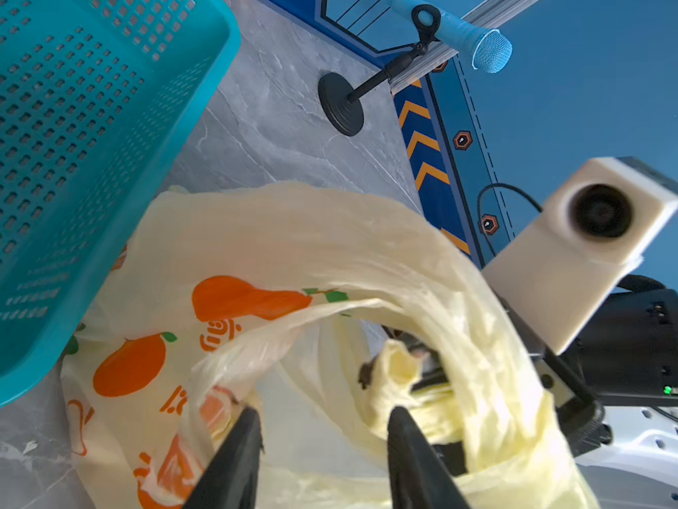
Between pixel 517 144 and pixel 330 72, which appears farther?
pixel 517 144

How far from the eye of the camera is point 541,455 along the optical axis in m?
0.135

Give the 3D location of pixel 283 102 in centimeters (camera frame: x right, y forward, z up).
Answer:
(-8.8, 52.3, 22.5)

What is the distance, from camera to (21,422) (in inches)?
9.32

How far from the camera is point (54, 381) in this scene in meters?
0.253

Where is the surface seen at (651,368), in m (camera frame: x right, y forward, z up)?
(0.176, 0.205, -0.059)

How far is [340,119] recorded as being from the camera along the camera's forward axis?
0.613m

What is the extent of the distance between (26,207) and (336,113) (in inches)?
18.43

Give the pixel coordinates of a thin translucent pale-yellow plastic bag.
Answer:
[325,239]

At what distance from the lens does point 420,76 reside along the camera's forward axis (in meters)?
0.880

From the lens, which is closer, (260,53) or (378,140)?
(260,53)

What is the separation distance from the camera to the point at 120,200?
0.224 m

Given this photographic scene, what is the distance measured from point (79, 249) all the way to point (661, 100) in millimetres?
889

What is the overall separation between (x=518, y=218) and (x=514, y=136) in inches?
6.76

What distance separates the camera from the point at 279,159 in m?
0.487

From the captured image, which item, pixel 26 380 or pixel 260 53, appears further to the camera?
pixel 260 53

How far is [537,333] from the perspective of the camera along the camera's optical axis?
0.588 feet

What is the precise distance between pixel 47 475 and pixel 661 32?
1.008m
